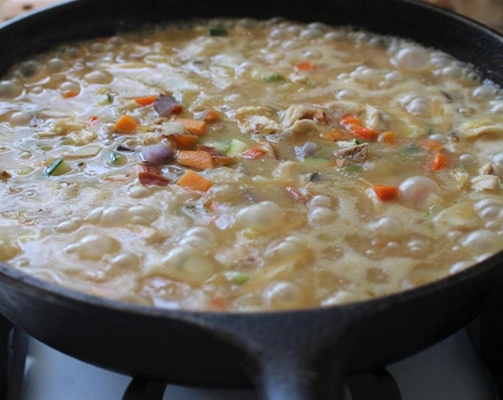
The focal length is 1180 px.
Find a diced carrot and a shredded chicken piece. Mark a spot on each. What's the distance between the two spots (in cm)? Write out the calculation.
Diced carrot: at (194, 181), depth ~ 57.5 cm
Shredded chicken piece: at (256, 120), depth ~ 63.0 cm
Difference across the image ~ 4.5 cm
Depth difference = 63.0 - 57.5 = 5.5 cm
Straight-line distance = sqrt(difference across the image**2 + depth difference**2) = sqrt(4.5**2 + 5.5**2) = 7.1 cm
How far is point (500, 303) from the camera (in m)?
0.540
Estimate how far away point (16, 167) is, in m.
0.597
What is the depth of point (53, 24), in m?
0.707
